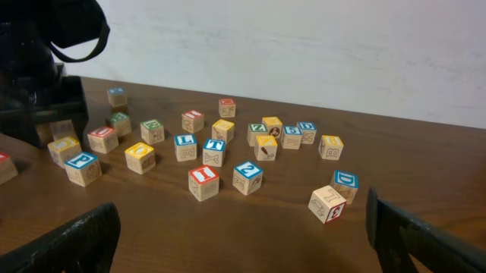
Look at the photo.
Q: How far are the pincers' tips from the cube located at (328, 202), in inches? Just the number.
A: 9.2
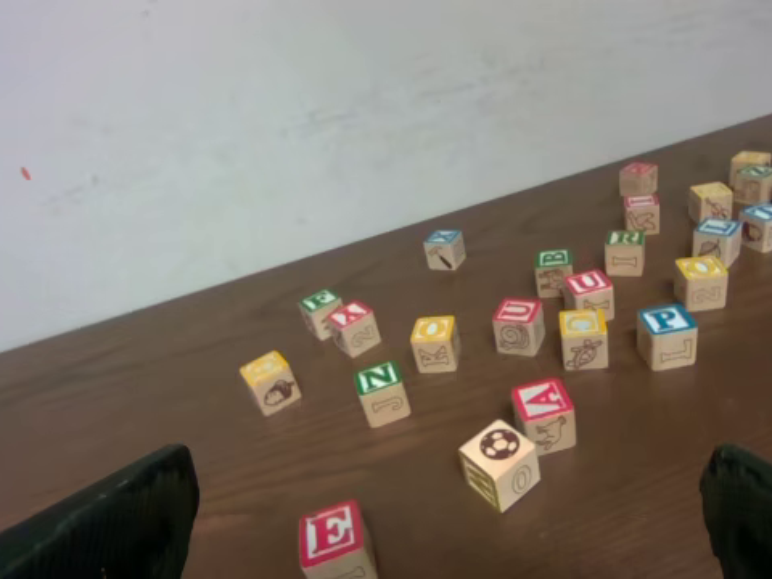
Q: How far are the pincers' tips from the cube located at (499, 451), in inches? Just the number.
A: 7.5
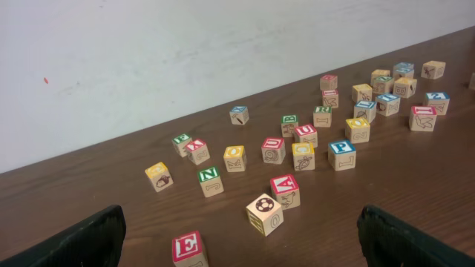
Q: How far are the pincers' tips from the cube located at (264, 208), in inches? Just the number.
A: 7.5
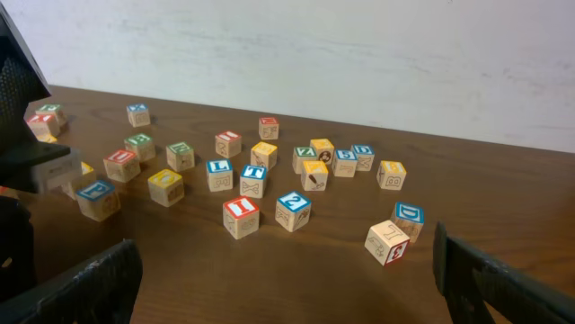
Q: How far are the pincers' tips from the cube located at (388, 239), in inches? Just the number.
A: 9.2
